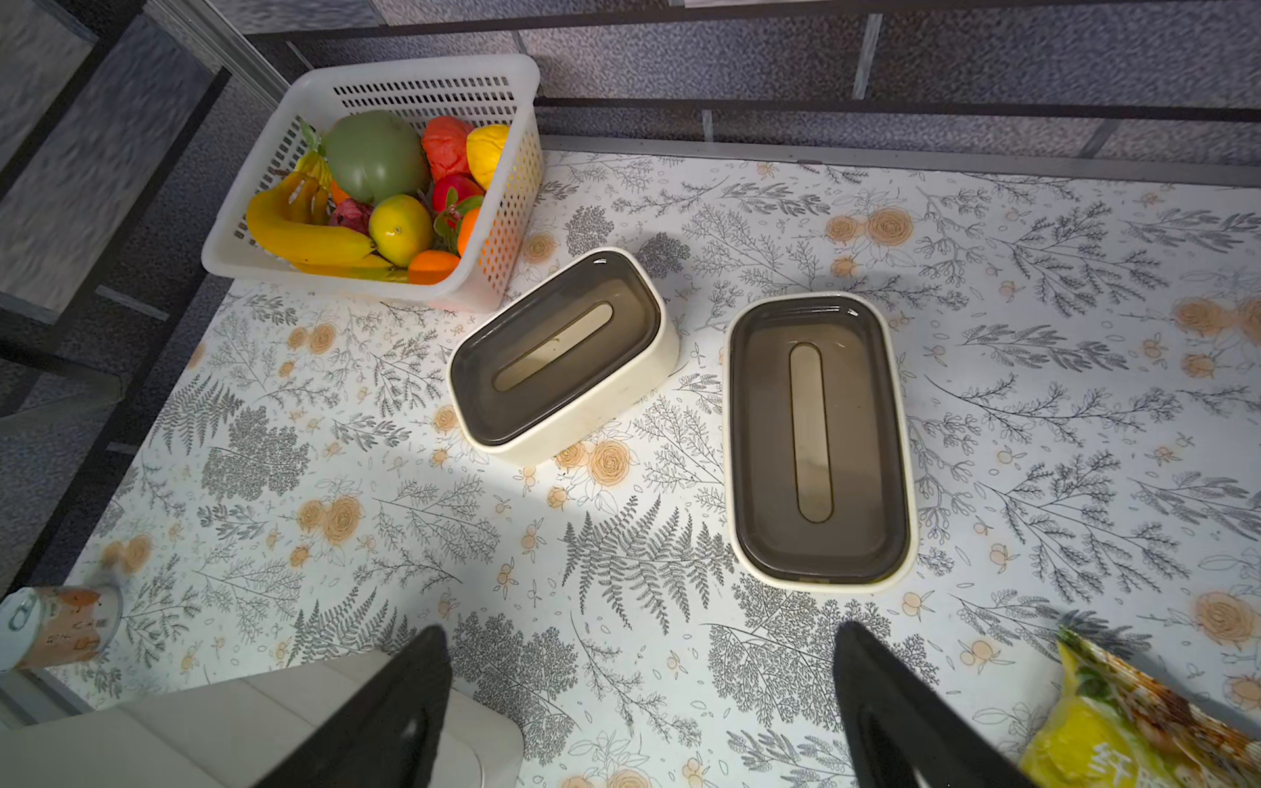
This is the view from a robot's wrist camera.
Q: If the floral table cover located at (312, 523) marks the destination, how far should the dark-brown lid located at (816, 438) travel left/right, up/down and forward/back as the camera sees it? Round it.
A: 47 cm to the left / 10 cm down / 16 cm forward
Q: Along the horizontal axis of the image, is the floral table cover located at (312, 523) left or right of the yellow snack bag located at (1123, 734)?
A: left
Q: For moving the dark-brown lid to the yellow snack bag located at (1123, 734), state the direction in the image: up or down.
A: down
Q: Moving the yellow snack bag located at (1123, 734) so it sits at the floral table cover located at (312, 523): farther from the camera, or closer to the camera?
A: farther
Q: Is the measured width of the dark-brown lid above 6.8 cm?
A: yes
